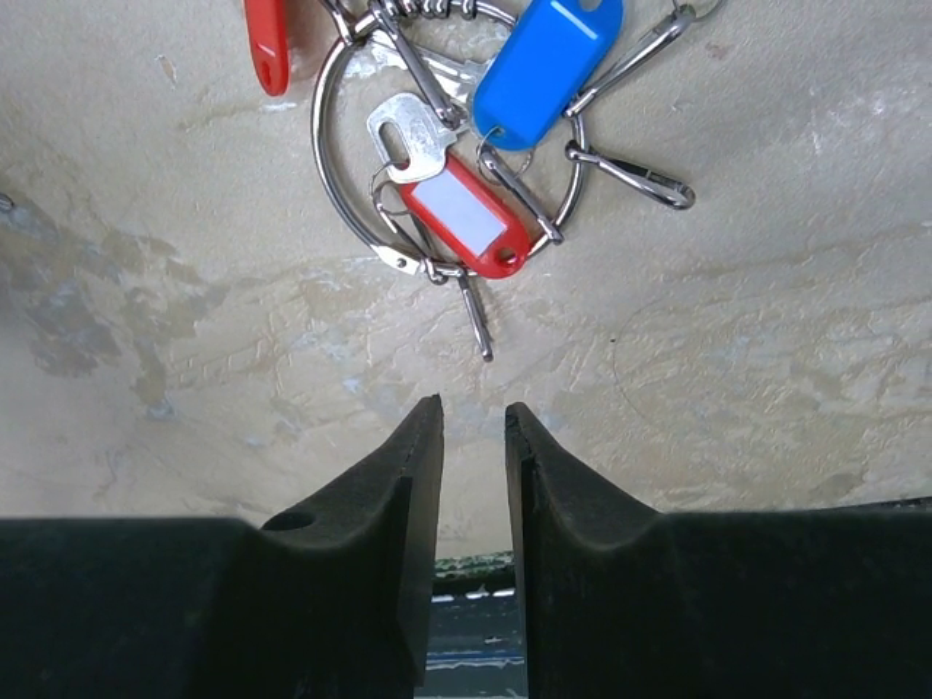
The red-tagged key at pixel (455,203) is the target. Which way does the red tag at pixel (267,72) have to move in the image to reach it, right or left?
Right
The blue tag at pixel (558,42) right or left of gripper?
Right
Looking at this image, if the gripper moves 4 centimetres forward, will the fingertips travel beyond the red tag at pixel (267,72)?
No
